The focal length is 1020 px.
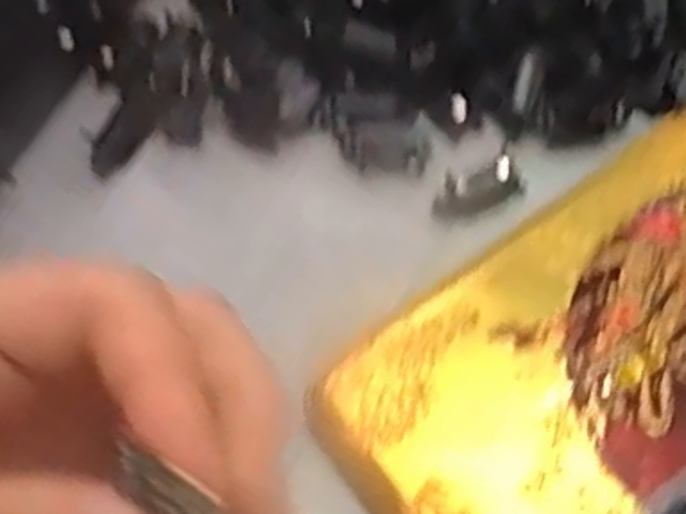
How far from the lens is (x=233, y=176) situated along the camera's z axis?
0.420 m

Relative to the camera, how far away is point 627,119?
15.59 inches

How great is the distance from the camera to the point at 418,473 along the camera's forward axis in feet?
1.100

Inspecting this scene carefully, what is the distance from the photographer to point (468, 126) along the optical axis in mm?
408

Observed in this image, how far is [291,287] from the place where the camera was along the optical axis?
0.391 metres

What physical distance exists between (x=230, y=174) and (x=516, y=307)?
0.429ft

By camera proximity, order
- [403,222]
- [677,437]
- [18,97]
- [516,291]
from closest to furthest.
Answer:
[677,437]
[516,291]
[403,222]
[18,97]

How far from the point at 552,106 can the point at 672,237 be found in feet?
0.241

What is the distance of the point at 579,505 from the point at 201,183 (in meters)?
0.196

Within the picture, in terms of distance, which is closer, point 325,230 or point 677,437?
point 677,437

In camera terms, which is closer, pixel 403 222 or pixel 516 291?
pixel 516 291

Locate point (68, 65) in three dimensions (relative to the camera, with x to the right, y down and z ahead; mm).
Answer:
(-107, -75, 445)

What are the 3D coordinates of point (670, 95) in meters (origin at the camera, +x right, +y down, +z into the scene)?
(0.129, -0.063, 0.394)

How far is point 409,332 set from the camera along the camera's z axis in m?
0.361

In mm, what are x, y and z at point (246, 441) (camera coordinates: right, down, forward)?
(-16, 32, 179)

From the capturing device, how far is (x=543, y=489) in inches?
12.86

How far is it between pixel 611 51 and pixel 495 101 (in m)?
0.050

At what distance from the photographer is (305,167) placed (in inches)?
16.45

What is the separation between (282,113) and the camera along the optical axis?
0.413 m

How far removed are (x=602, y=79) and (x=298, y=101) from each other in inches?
4.69

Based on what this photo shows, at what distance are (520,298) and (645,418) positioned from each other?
2.46 inches

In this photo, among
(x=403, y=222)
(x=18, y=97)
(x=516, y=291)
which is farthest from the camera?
(x=18, y=97)

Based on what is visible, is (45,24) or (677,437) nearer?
(677,437)
